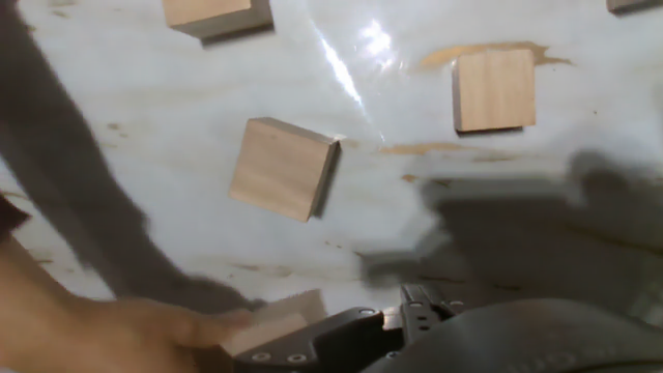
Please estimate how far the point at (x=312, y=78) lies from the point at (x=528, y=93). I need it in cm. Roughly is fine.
16 centimeters.

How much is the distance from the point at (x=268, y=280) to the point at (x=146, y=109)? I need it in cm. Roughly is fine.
18 centimeters.

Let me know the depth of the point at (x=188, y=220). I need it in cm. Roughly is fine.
40 centimeters.

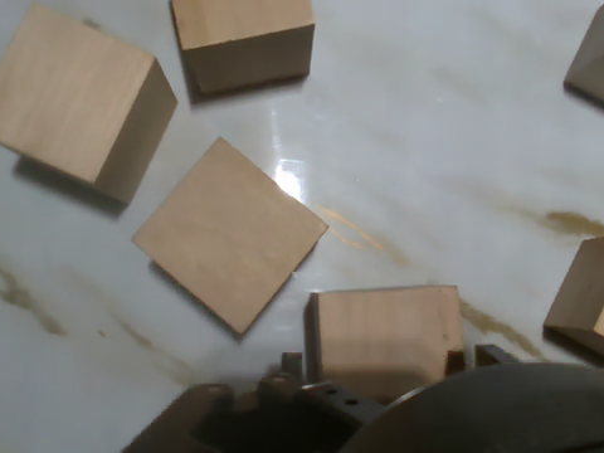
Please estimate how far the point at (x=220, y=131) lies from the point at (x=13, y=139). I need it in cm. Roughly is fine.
10 centimeters.

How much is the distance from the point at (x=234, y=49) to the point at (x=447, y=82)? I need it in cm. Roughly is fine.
12 centimeters.

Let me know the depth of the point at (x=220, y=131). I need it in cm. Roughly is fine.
30 centimeters.

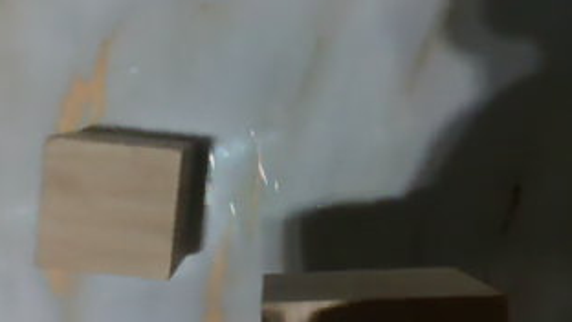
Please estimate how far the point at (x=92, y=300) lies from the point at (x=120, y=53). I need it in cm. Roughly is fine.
11 centimeters.

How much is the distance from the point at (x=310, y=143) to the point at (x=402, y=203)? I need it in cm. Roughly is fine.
5 centimeters.

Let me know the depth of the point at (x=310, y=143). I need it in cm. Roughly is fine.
34 centimeters.

